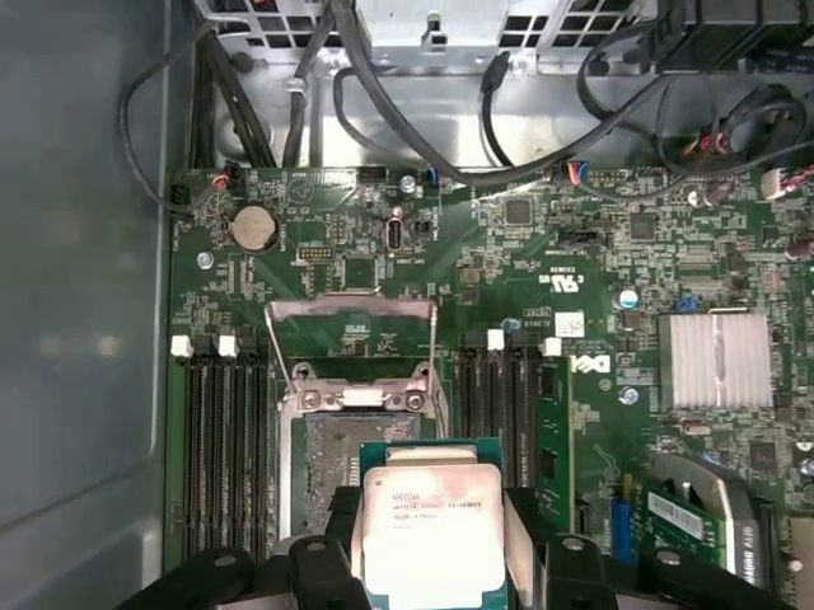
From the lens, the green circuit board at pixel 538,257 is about 234 mm away.
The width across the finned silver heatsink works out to 45 mm.
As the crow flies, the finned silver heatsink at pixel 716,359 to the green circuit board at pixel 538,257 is 90 mm.
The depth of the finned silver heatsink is 221 mm.
